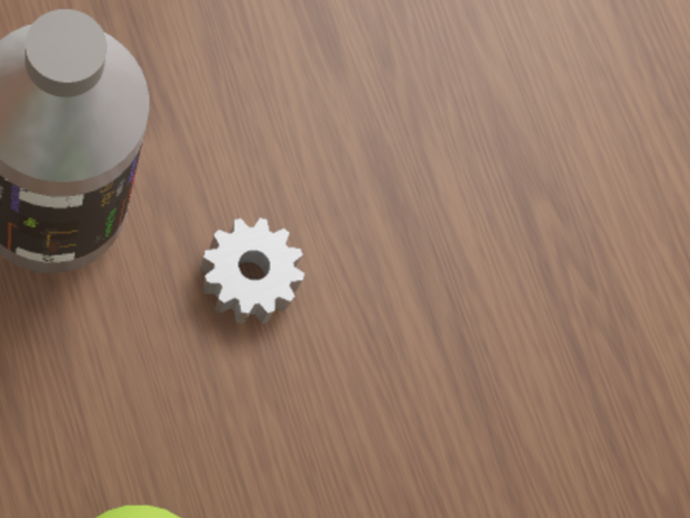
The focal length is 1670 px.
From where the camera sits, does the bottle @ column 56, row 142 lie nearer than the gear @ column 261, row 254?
yes
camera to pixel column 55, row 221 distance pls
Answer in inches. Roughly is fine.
Estimated at 27 in.
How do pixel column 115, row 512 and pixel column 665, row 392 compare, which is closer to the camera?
Pixel column 115, row 512 is closest.
